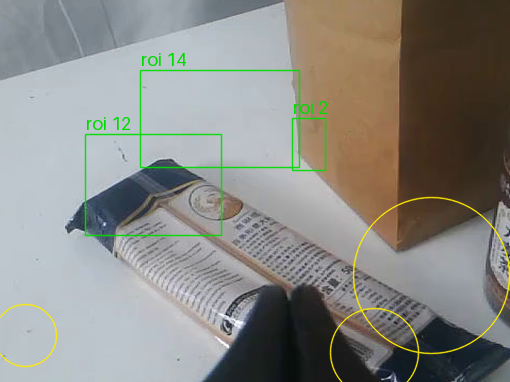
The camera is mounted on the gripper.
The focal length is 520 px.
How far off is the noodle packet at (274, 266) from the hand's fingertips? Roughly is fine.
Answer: The noodle packet at (274, 266) lies roughly 0.19 m from the fingertips.
